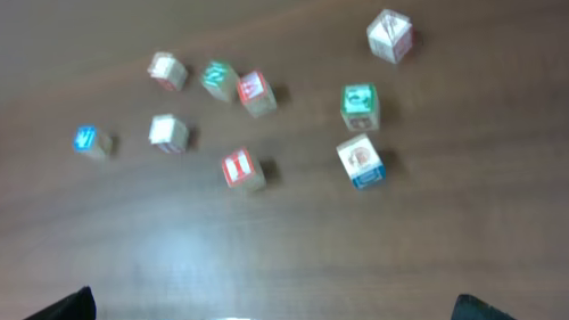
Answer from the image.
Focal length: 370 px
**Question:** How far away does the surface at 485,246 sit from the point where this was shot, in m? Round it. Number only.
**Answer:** 0.29

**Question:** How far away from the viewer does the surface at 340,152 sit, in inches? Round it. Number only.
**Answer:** 13

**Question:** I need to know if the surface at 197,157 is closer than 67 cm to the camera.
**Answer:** yep

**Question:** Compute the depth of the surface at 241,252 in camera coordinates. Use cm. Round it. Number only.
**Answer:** 36

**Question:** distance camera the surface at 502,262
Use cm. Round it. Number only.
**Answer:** 28

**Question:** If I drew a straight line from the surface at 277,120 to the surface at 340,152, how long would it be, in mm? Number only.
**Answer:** 104

